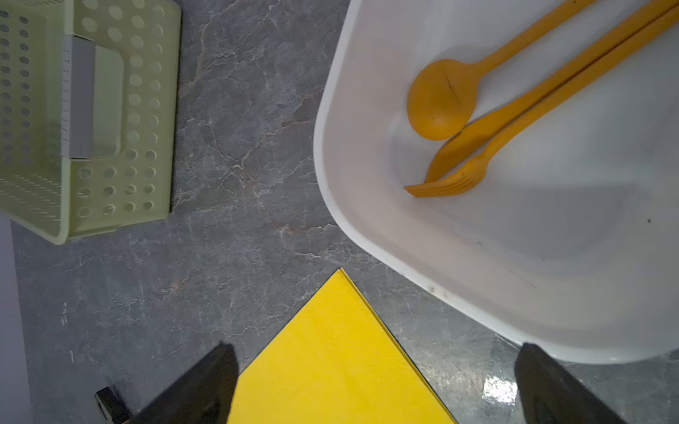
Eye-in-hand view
Q1. Which of the two, the spot at pixel (514,301) or the orange plastic fork near (446,185), is further from the camera?
A) the orange plastic fork near (446,185)
B) the spot at pixel (514,301)
A1. A

Q2. Depth reading at the spot at pixel (645,386)?
A) 29.4 cm
B) 13.9 cm
C) 6.6 cm
D) 3.1 cm
A2. B

Q3. Please give distance of the orange plastic spoon near (442,103) from the orange plastic knife near (474,142).
A) 2.9 cm
B) 11.3 cm
C) 4.5 cm
D) 7.2 cm
A3. A

Q4. Is the spot at pixel (297,306) more remote from the camera than the spot at pixel (559,157)?
A) Yes
B) No
A4. A

Q5. Who is nearer to the camera, the spot at pixel (63,264) or the orange plastic spoon near (442,103)?
A) the spot at pixel (63,264)
B) the orange plastic spoon near (442,103)
A5. B

Q6. Distance of the orange plastic knife near (474,142) from camera < 20 cm?
A) No
B) Yes
A6. B

Q7. For the spot at pixel (645,357) and the spot at pixel (502,73), whose distance to the camera is larger?
A) the spot at pixel (645,357)
B) the spot at pixel (502,73)
A7. B

Q8. So how far is the spot at pixel (502,73) from the orange plastic fork near (446,185)?
A) 6.7 cm
B) 13.6 cm
A8. A

